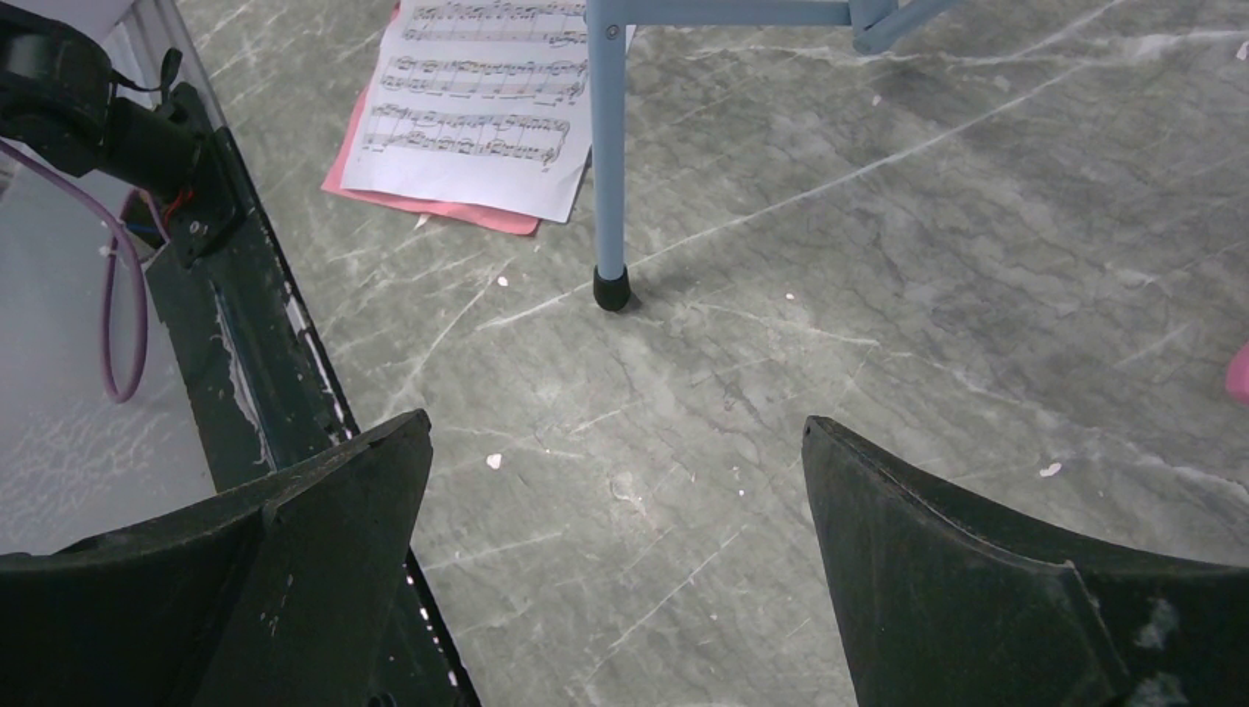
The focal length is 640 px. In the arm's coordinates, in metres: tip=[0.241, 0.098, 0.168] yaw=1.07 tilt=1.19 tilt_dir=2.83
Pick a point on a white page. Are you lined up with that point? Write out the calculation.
White page: at (475, 124)
Where the gripper would land if lowered straight down: (770, 481)
Error right in the picture ≈ -0.182 m
Error up in the picture ≈ 0.236 m
Picture right, in the arm's axes = (cos(yaw), sin(yaw)) = (cos(1.07), sin(1.07)) = (0.480, 0.877)
Picture up, in the arm's axes = (-sin(yaw), cos(yaw)) = (-0.877, 0.480)
Move = error right * picture right + error up * picture up = -0.182 * (0.480, 0.877) + 0.236 * (-0.877, 0.480) = (-0.294, -0.046) m
New position = tip + move = (0.241, 0.098) + (-0.294, -0.046) = (-0.053, 0.052) m
Length of the move = sqrt((-0.294)^2 + (-0.046)^2) = 0.298 m
Lined up (within 0.02 m)? 0.298 >= 0.02, so no
